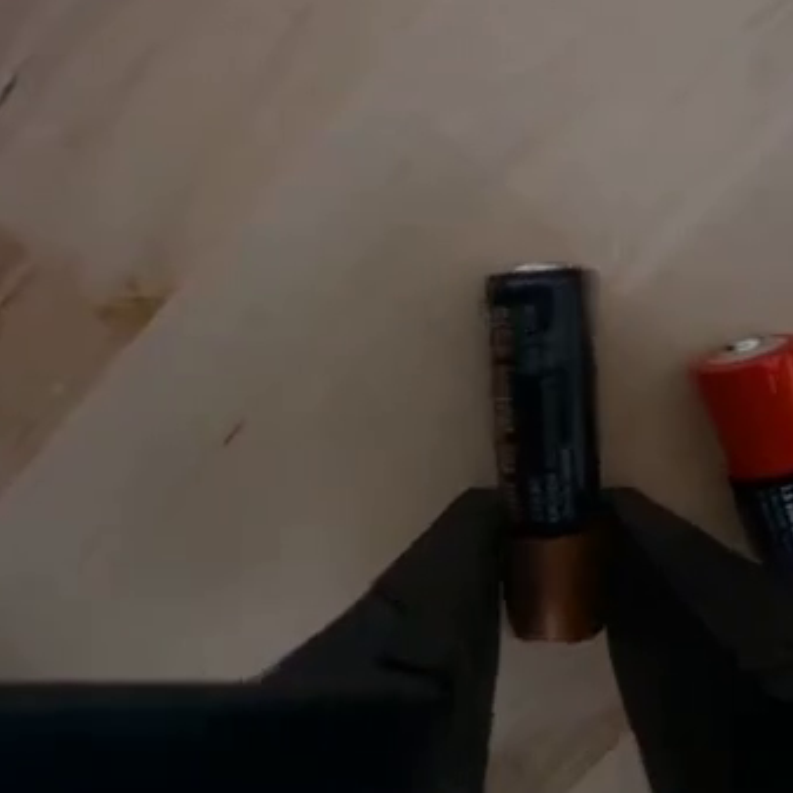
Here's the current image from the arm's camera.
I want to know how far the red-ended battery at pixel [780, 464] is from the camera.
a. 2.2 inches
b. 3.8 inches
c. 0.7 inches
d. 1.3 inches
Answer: b
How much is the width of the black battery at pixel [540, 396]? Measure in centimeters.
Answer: 1.3 centimeters
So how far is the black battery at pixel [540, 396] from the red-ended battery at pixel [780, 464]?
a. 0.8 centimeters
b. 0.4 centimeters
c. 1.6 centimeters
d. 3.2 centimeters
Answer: d
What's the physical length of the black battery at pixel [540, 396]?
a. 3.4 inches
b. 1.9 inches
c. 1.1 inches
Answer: b
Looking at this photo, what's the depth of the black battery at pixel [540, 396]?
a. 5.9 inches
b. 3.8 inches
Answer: b
